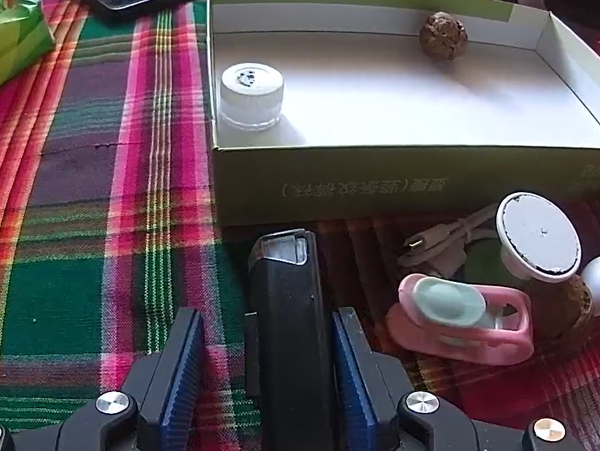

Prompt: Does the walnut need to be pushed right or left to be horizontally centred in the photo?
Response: left

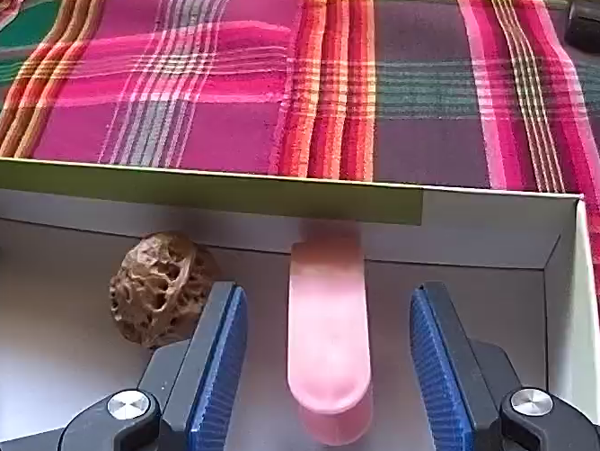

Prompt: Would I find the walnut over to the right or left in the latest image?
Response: left

